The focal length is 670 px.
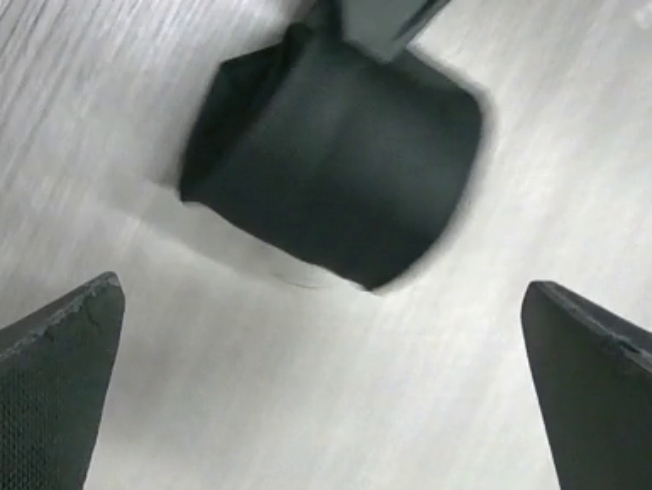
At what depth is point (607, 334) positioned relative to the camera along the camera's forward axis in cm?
10.8

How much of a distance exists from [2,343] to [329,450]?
14.2 cm

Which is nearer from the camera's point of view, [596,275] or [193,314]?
[193,314]

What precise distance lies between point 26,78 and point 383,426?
157 millimetres

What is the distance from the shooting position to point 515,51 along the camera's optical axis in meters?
0.23

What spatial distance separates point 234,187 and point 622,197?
16.4 centimetres

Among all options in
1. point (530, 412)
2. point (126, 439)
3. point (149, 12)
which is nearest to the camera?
point (149, 12)

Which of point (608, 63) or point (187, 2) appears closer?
point (187, 2)

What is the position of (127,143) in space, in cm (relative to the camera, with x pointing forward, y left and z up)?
(18.3, 5.5, 2.8)

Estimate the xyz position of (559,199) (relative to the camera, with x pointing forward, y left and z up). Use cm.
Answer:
(24.5, -8.7, 1.7)

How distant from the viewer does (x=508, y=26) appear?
223 mm

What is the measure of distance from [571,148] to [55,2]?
0.18 meters

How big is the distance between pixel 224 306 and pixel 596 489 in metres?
0.12

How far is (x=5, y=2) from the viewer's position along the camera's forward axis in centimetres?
16.6

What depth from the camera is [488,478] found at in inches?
10.10

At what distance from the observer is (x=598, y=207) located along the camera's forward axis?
25.4 centimetres

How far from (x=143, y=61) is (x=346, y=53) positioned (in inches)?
2.19

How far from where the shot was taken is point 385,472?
237 mm

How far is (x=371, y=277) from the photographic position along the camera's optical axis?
19.1 centimetres

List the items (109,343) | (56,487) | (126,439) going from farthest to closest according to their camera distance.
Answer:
(126,439) → (109,343) → (56,487)

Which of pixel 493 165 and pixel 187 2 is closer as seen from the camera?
pixel 187 2

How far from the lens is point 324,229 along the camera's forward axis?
180 millimetres

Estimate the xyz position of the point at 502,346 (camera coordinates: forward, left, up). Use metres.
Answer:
(0.247, -0.065, -0.038)
